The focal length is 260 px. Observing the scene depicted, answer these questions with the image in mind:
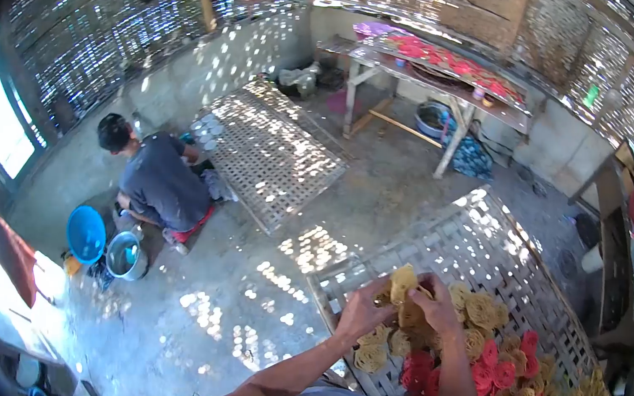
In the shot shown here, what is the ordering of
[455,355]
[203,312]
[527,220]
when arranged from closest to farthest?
[455,355] < [203,312] < [527,220]

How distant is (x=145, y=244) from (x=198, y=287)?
1.580ft

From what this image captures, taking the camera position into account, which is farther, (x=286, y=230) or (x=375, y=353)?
(x=286, y=230)

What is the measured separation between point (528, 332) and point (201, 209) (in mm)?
1489

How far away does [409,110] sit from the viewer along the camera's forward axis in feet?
6.350

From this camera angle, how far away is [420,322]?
0.456 m

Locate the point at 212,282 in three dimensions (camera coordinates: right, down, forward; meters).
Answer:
(-0.616, 0.490, 1.359)

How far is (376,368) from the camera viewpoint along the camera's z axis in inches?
16.56

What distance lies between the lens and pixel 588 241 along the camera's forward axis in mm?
1084

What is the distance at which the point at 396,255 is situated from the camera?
1.828 feet

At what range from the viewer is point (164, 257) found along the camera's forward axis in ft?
4.577

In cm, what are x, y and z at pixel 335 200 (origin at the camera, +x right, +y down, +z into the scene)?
(11.8, 1.6, 165.9)

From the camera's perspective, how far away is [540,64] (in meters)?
1.114

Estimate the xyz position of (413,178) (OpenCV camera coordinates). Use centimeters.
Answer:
(65.8, -13.2, 167.6)

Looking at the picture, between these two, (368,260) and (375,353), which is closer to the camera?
(375,353)

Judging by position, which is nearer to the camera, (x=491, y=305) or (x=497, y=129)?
(x=491, y=305)

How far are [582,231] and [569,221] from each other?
15.1cm

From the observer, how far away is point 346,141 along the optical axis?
1.841 meters

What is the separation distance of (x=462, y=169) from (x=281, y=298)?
153.3 centimetres

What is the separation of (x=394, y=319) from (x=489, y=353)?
240 millimetres

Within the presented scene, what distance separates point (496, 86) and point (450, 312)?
1.237m

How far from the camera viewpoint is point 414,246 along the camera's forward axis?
567 millimetres

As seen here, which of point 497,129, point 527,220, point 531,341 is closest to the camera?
point 531,341
